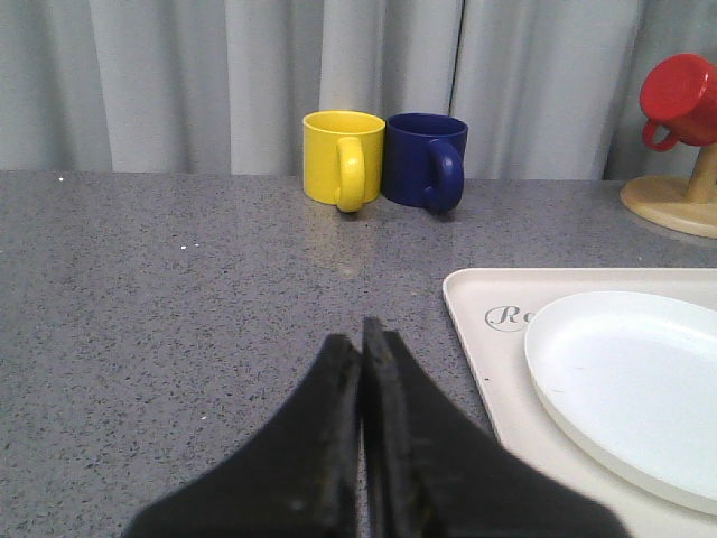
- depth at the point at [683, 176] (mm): 689
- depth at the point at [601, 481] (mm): 289
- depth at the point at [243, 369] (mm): 354
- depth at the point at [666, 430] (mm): 320
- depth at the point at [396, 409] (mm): 86
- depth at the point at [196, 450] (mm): 297
